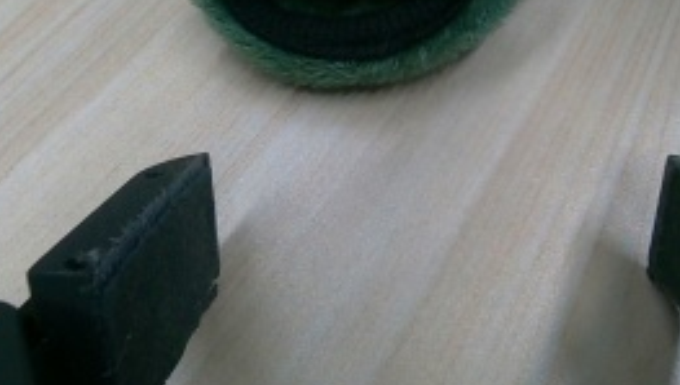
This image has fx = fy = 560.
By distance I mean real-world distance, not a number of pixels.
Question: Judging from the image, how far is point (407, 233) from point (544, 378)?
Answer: Roughly 3.4 cm

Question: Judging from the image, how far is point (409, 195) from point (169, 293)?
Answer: Roughly 5.1 cm

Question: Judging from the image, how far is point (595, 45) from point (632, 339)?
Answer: Roughly 6.5 cm

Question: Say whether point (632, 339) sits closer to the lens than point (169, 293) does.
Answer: No

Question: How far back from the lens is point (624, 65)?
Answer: Roughly 11.9 cm

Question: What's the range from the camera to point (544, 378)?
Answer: Roughly 9.4 cm

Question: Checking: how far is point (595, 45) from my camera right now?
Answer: Roughly 12.1 cm

